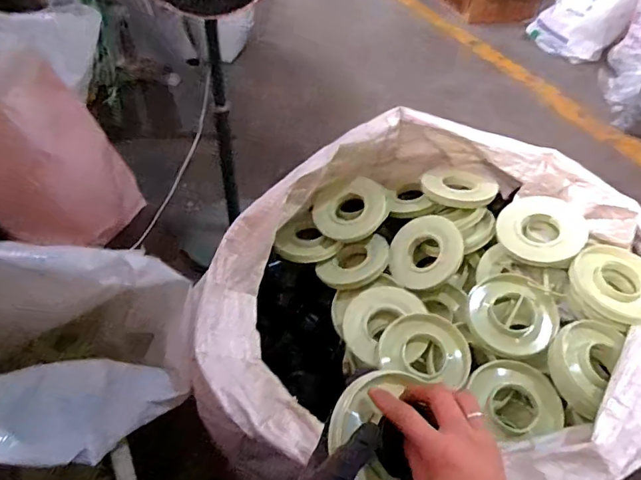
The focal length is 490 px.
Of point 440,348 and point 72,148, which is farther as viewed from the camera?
point 72,148

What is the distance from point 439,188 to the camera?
87.9cm

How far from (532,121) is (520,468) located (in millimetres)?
1703

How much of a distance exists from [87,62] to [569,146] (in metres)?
1.65

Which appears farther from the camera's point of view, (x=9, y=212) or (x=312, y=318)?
(x=9, y=212)

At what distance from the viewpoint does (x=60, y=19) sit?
119.9 cm

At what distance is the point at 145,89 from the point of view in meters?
1.70

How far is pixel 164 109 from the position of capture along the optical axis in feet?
5.94

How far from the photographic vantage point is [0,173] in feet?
3.37

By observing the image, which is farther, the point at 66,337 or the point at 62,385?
the point at 66,337

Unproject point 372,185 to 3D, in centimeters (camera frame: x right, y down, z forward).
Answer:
(9.5, -9.9, 89.0)

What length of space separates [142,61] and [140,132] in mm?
257

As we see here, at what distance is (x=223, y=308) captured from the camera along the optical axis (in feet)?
2.37

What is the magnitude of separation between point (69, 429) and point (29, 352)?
50.1 centimetres

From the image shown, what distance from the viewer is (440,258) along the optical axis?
2.632 feet

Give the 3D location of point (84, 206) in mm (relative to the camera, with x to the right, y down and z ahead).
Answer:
(-610, -87, 1254)

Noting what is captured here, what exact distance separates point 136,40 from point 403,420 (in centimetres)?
156.3

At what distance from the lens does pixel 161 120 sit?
5.975ft

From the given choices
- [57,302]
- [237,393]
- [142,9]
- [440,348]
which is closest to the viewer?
[237,393]

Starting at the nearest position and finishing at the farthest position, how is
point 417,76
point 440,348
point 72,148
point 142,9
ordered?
point 440,348, point 72,148, point 142,9, point 417,76

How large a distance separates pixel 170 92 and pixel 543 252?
4.877 ft

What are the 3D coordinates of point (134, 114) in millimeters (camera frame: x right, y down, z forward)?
(-660, -447, 1720)

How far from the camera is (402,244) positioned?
2.780ft
